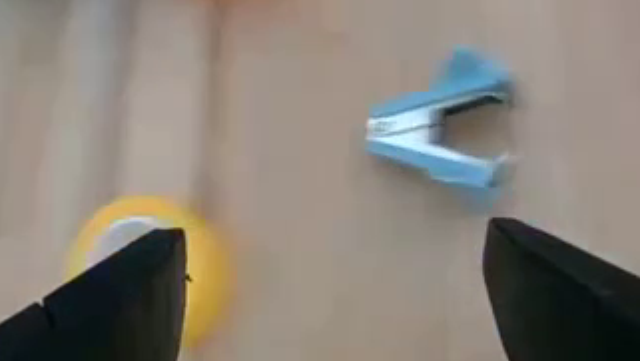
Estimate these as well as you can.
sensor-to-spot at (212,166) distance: 27.8 centimeters
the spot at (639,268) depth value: 22.2 centimeters
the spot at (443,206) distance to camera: 24.5 centimeters
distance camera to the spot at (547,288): 8.9 centimeters
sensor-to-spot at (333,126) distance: 26.7 centimeters
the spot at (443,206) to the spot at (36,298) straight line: 18.2 centimeters
